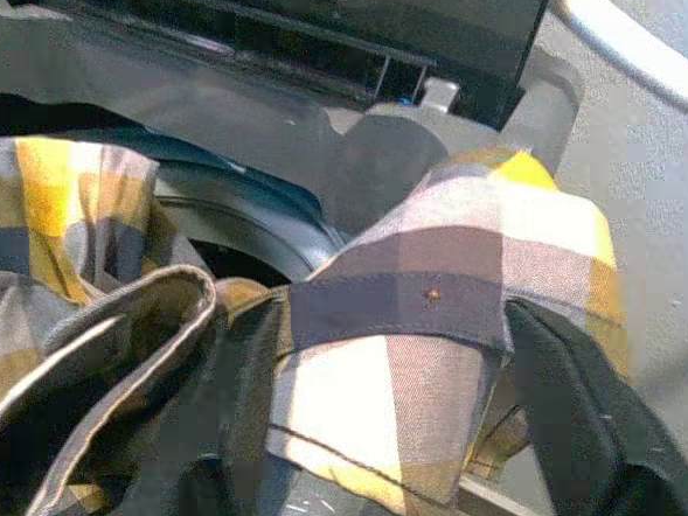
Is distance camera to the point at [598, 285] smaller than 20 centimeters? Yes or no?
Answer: Yes.
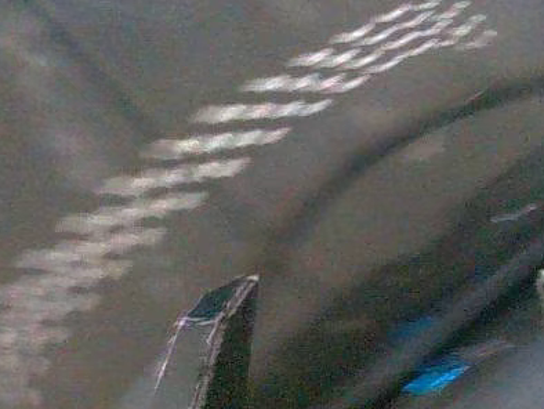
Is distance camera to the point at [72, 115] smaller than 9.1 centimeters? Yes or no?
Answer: No.
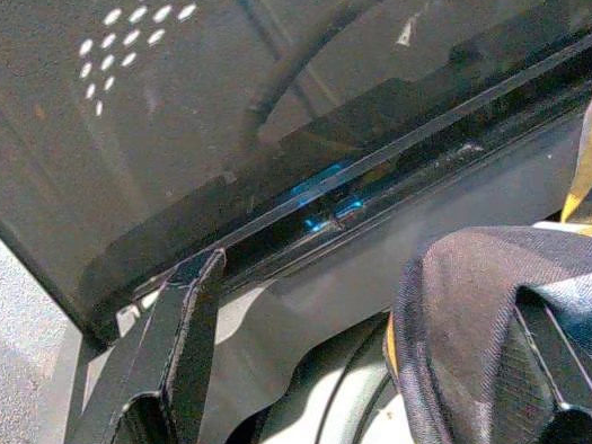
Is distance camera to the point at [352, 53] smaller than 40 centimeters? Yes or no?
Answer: Yes.
